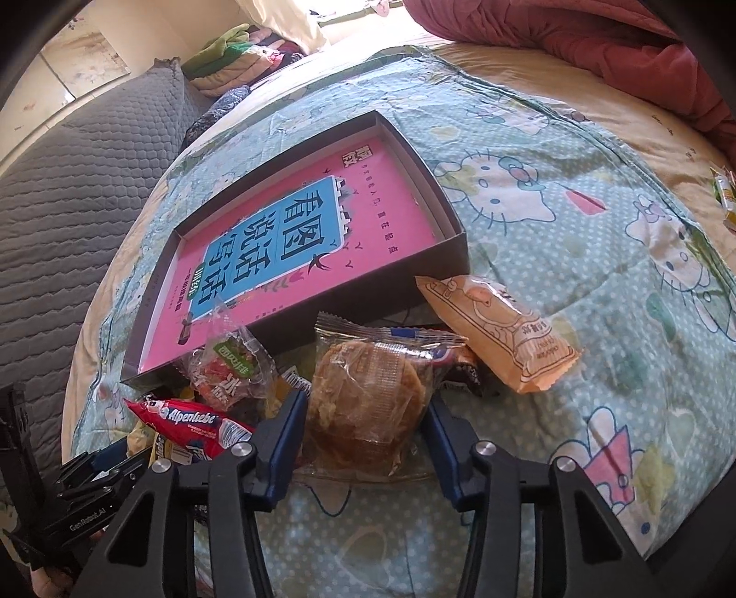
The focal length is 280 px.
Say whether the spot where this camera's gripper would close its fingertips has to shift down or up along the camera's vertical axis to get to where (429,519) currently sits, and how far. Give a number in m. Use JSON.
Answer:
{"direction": "down", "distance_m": 0.047}

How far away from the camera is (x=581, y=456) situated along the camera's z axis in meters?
0.082

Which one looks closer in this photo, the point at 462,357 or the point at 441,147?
the point at 462,357

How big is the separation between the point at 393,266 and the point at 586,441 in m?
0.118

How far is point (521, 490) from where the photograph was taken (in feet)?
0.203

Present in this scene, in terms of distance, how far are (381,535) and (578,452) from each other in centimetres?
9.3

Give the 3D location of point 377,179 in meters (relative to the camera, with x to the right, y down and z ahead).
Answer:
(0.011, -0.120, 0.217)

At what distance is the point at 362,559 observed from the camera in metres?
0.096

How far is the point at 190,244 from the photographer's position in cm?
31.5

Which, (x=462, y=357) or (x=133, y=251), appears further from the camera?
(x=133, y=251)

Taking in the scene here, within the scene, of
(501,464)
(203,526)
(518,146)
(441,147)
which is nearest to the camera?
(501,464)

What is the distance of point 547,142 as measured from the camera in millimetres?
180

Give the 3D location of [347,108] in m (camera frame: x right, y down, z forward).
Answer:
(-0.028, -0.336, 0.350)

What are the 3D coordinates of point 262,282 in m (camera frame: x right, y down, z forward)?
(-0.079, -0.030, 0.207)

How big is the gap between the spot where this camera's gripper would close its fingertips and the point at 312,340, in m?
0.055

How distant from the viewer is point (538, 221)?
146 mm

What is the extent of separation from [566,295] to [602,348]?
34 millimetres

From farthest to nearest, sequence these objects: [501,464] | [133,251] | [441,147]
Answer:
[133,251] → [441,147] → [501,464]

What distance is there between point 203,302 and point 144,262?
11.77 inches

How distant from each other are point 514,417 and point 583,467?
0.042 m

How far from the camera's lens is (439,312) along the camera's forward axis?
0.408 ft

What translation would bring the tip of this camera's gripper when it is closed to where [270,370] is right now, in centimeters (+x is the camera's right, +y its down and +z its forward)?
(-4.7, -1.3, 0.3)

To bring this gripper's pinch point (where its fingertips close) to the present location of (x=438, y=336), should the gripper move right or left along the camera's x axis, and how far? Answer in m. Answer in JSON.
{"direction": "right", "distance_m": 0.030}

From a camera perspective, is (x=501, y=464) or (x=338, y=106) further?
(x=338, y=106)

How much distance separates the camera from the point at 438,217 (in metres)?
0.155

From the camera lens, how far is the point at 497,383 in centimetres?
11.2

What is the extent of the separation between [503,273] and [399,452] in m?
0.104
